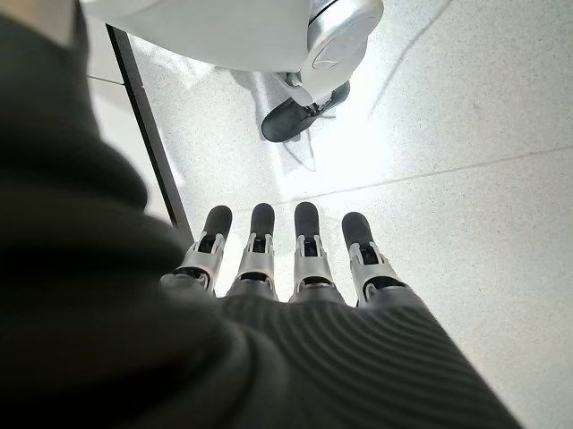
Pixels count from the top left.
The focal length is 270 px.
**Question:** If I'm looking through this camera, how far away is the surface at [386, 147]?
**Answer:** 50.7 centimetres

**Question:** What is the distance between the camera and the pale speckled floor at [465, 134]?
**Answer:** 47.5 centimetres

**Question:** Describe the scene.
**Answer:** A view from a robot's wrist shows four metallic fingers with black tips over a pale, shiny floor. Dark ridged material fills the lower left, and a white and silver mechanical part with a dark tip is at the top. A dark strip runs diagonally on the left.

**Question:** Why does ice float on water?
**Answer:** Ice is less dense than liquid water.

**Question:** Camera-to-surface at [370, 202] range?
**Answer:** 54.1 centimetres

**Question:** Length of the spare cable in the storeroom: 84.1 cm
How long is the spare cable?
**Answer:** 84.1 cm

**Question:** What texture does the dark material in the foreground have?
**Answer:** Ridged, with curved parallel lines

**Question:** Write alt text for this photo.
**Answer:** A robotic hand with four dark-tipped fingers reaches out above a pale floor.

